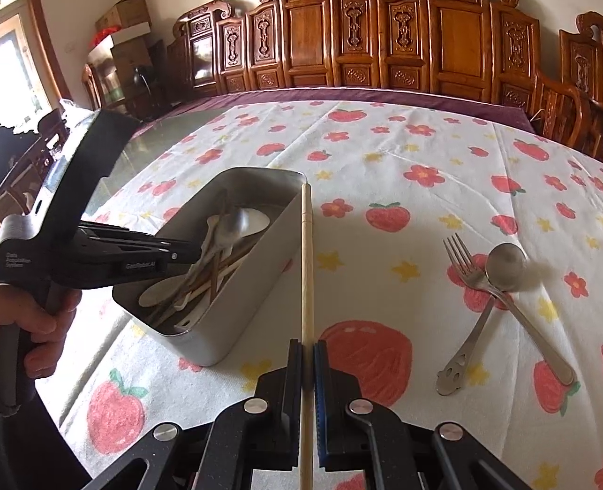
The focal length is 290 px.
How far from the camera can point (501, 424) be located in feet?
0.451

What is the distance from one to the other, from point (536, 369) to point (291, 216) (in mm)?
254

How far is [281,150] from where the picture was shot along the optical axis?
0.478 m

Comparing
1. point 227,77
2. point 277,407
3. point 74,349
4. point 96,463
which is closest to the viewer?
point 277,407

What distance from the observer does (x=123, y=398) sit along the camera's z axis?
0.199 metres

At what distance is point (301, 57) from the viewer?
120.9cm

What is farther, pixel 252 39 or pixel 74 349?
pixel 252 39

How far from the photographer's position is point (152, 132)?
0.829 metres

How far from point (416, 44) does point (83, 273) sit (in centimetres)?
132.9

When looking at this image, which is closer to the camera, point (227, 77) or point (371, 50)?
point (371, 50)

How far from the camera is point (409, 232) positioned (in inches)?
11.28

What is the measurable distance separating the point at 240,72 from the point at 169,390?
1.640 metres

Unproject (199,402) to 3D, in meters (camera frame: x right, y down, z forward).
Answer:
(-0.082, 0.122, 0.192)

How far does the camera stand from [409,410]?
0.164 metres

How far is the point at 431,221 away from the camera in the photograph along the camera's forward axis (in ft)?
0.964

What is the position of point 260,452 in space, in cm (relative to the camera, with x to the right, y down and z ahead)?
(-1.1, 5.4, 6.1)

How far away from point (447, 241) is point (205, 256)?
0.250 meters
